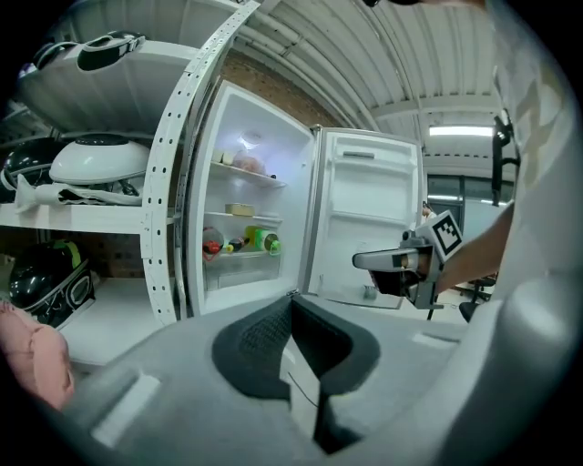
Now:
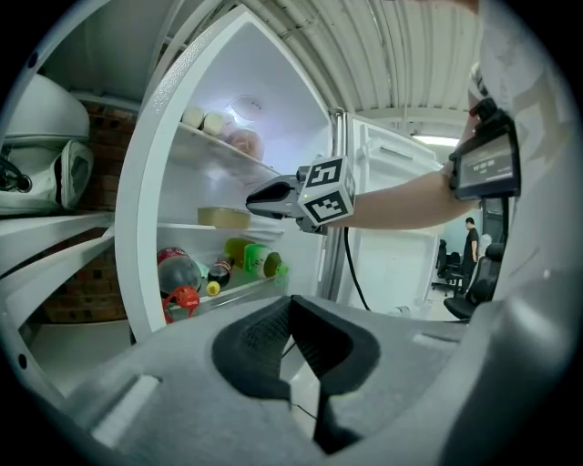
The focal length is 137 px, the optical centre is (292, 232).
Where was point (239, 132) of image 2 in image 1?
[244, 159]
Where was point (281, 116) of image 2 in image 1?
[276, 140]
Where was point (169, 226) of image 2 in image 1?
[210, 213]
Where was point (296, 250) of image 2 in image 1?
[289, 233]
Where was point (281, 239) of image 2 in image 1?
[280, 226]
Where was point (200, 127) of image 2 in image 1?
[221, 161]
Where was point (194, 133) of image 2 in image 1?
[218, 165]
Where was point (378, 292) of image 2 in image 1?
[348, 269]
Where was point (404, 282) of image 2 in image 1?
hidden
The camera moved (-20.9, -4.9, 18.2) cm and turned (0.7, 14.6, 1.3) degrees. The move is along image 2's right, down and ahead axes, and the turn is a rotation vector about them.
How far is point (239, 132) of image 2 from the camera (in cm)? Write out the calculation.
Match in image 1: (244, 159)
Lens distortion: too large to triangulate
Depth ≈ 28.8 cm
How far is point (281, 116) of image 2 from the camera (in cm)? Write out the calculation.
Match in image 1: (276, 140)
Lens distortion: too large to triangulate
Depth ≈ 40.5 cm
